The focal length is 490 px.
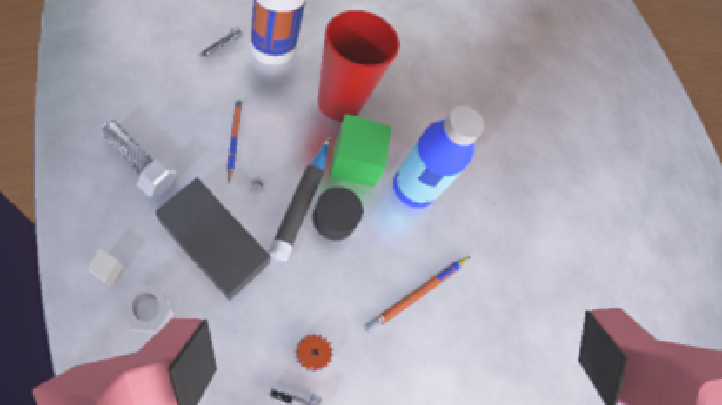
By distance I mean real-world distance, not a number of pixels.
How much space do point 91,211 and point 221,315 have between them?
0.161 m

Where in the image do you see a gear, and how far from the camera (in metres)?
(315, 346), 0.403 metres

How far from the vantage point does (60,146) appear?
433 mm

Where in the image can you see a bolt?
(300, 402)

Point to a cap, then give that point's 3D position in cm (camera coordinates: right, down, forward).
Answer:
(338, 212), at (-2.0, 0.9, 44.5)

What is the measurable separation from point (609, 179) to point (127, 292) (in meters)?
0.563

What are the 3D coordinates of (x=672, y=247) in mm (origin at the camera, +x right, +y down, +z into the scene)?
(411, 58, 560)

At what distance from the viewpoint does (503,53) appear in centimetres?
61.0

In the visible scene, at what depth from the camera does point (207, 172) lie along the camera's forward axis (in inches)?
18.10

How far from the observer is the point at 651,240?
55.5 centimetres

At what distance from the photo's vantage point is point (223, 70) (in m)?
0.506

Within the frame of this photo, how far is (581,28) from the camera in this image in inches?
26.70

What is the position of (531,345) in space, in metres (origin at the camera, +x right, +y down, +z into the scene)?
(0.172, 0.145, 0.466)

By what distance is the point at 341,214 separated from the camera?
0.445 m

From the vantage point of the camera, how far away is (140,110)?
467 mm

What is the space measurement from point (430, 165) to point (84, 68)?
0.385 metres

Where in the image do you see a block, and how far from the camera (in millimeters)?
(213, 239), 410 millimeters

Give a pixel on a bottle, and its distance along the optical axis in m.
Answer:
(437,157), 0.408 m

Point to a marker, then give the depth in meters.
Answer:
[298,205], 0.448 meters
